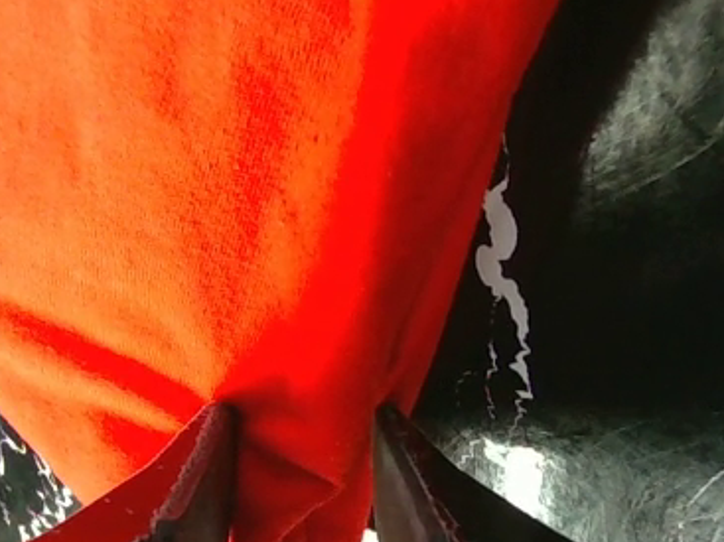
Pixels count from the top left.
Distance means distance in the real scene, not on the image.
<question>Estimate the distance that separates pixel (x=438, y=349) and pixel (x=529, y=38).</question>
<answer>5.8 cm</answer>
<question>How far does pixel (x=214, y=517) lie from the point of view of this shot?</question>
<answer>11.1 cm</answer>
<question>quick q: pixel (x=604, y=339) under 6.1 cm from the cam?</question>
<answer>no</answer>
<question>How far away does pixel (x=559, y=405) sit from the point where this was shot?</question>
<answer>12.7 cm</answer>
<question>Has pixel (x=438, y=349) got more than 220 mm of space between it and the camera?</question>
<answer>no</answer>
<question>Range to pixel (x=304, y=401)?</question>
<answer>12.7 cm</answer>
